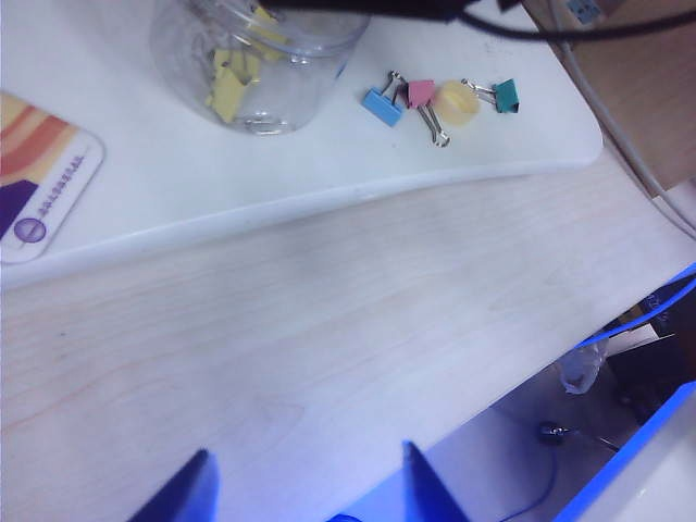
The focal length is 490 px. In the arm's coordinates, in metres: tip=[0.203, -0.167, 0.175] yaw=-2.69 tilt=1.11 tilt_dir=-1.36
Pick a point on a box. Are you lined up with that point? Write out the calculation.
Box: at (186, 56)
Spot straight below the gripper: (167, 519)
Gap right in the picture: about -0.046 m (as if seen from straight overhead; perspective puts the point's pixel right of the landing spot)
Gap up in the picture: about 0.215 m
Picture right, in the arm's axes = (cos(yaw), sin(yaw)) = (cos(-2.69), sin(-2.69)) = (-0.900, -0.436)
Picture up, in the arm's axes = (-sin(yaw), cos(yaw)) = (0.436, -0.900)
Move = gap right * picture right + gap up * picture up = -0.046 * (-0.900, -0.436) + 0.215 * (0.436, -0.900) = (0.135, -0.173) m
Target = tip + move = (0.203, -0.167) + (0.135, -0.173) = (0.338, -0.340) m
Length of the move = sqrt(0.135^2 + (-0.173)^2) = 0.219 m
Lined up (within 0.02 m)? 0.219 >= 0.02, so no
